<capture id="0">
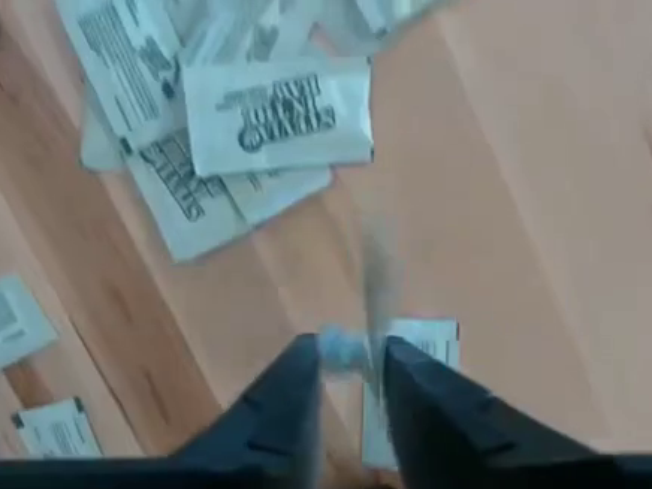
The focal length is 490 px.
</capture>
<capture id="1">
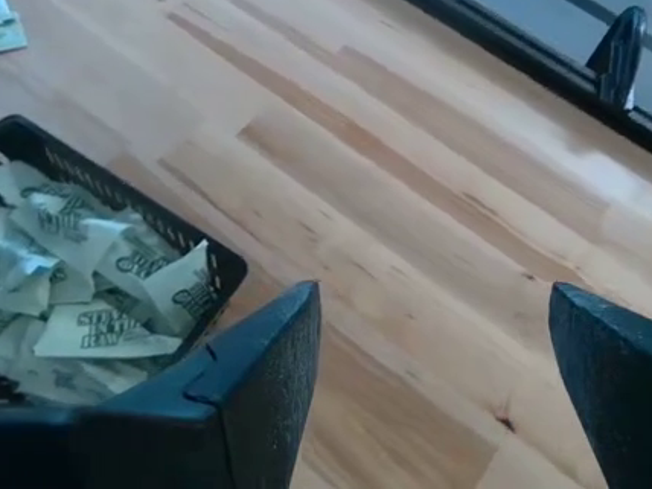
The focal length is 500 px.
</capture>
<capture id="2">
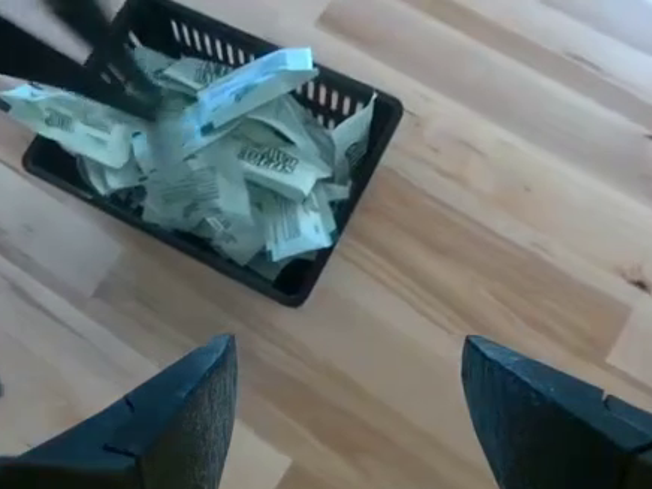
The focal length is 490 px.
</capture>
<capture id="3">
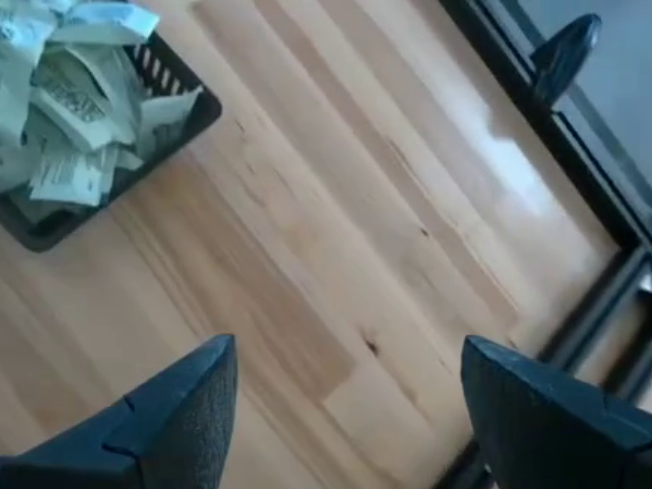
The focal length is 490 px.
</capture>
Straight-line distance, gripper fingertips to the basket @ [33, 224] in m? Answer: Around 0.173 m to the basket @ [33, 224].
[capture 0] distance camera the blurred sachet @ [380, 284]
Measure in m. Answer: Approximately 0.178 m.
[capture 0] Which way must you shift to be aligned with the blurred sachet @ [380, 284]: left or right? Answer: I'm going with right.
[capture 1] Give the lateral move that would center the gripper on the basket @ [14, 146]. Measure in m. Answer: It's 0.214 m to the left.
